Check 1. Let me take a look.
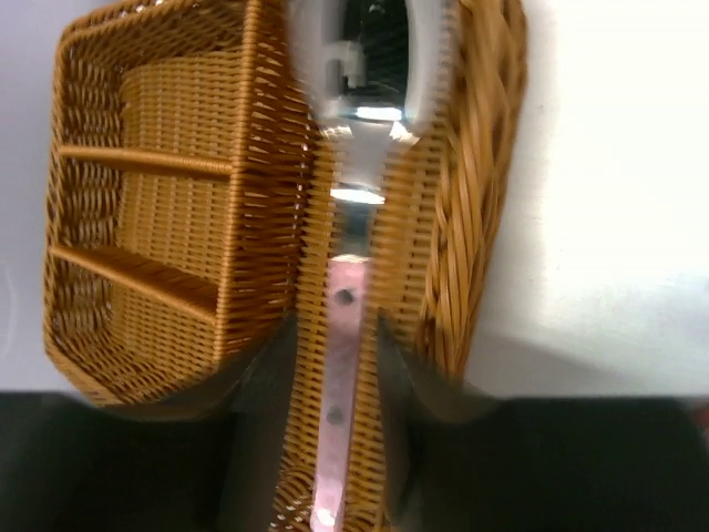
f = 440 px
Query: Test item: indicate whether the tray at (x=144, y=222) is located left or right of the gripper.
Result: left
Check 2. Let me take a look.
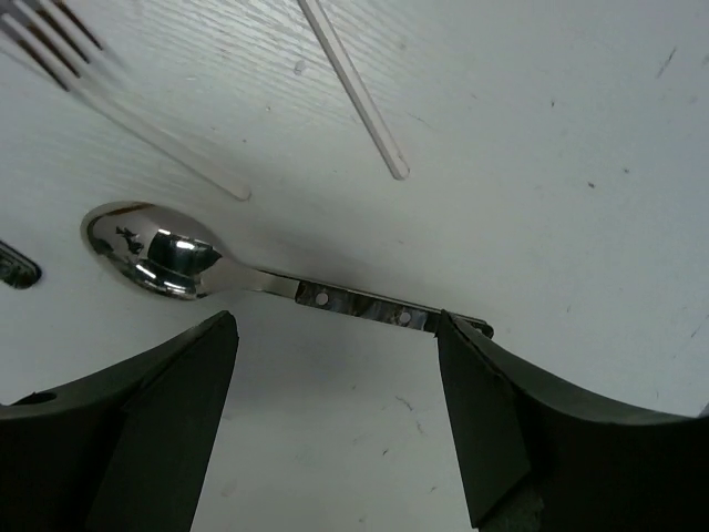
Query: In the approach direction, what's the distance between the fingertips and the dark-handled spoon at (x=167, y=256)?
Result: about 5.0 centimetres
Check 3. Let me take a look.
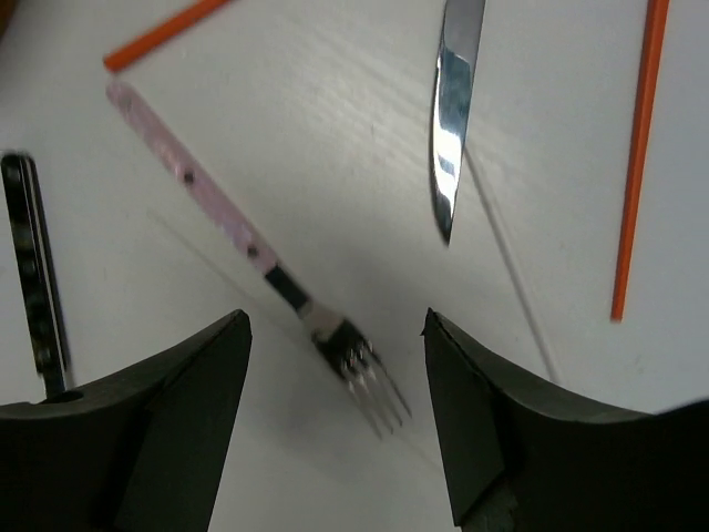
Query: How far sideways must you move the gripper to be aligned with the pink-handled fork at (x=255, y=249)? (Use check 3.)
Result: 4.4 centimetres left
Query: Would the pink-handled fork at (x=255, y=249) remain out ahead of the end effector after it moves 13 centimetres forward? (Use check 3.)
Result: no
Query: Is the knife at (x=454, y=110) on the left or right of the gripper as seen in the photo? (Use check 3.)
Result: right
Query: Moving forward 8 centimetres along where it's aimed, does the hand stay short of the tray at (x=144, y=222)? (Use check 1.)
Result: yes
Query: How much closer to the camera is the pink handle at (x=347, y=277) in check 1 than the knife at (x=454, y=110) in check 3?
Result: 7.2 centimetres
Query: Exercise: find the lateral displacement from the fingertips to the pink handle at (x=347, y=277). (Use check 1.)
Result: 0.4 centimetres right
